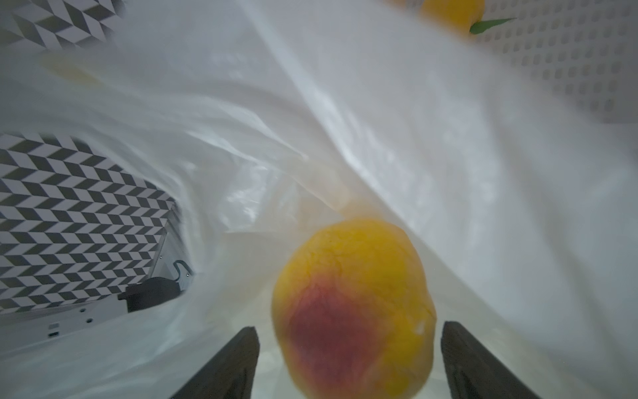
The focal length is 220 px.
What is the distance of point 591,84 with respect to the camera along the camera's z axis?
201 millimetres

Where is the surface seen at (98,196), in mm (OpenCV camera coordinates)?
(-515, -22, 490)

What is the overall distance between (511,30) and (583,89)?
90 mm

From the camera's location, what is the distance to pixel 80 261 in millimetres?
490

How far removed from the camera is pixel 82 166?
44.1 cm

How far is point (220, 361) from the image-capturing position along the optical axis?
0.231 feet

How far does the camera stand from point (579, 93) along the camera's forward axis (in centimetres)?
20.3

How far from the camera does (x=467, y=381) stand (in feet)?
0.245

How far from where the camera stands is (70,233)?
0.473 metres

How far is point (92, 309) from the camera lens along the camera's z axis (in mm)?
410

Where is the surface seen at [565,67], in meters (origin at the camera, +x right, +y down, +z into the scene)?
(0.221, -0.125, 0.212)

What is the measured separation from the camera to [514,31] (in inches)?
9.18

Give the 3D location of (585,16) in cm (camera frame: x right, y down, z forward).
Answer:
(23.9, -16.9, 21.0)

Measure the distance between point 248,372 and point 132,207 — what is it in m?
0.654

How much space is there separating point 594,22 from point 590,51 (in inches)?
1.07
